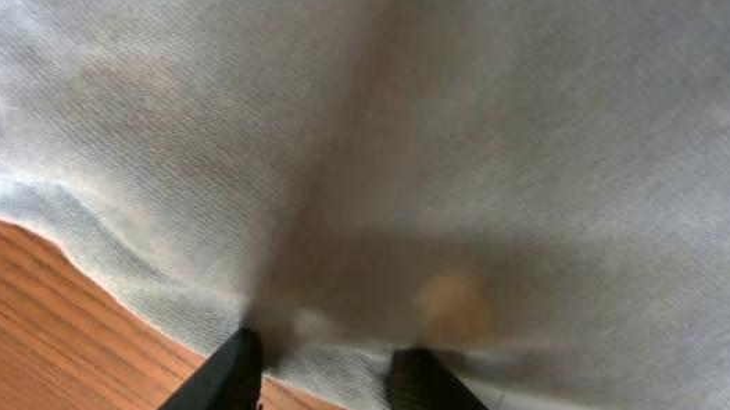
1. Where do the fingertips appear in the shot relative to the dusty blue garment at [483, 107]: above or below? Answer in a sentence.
In the shot, the fingertips are below the dusty blue garment at [483, 107].
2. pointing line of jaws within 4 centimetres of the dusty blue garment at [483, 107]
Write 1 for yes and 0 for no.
0
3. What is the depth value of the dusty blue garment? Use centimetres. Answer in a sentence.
Seen from the camera, the dusty blue garment lies at a depth of 7.4 centimetres.
